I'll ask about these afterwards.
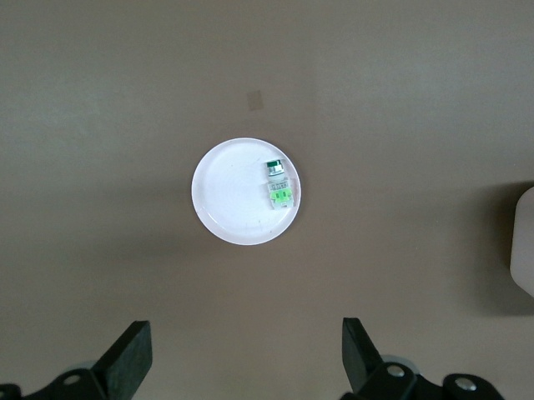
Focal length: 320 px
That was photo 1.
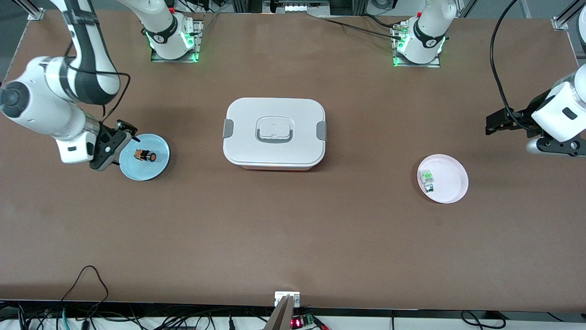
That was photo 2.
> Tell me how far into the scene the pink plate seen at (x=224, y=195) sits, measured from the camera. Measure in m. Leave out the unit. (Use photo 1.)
0.565
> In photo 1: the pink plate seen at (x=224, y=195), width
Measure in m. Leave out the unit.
0.189
